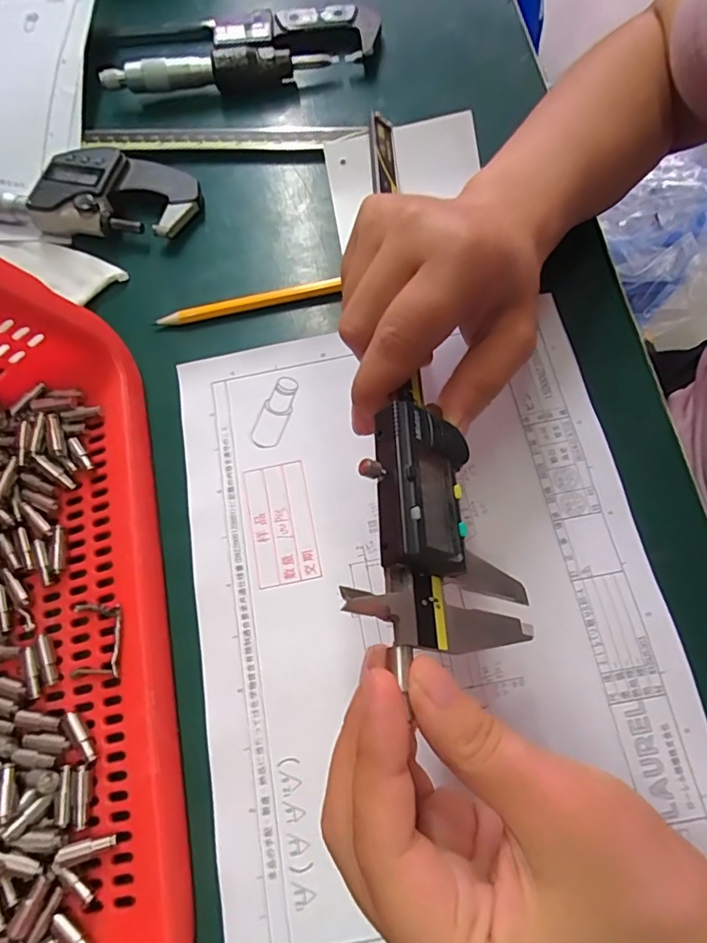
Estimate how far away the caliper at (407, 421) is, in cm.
22.1
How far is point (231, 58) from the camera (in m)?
0.34
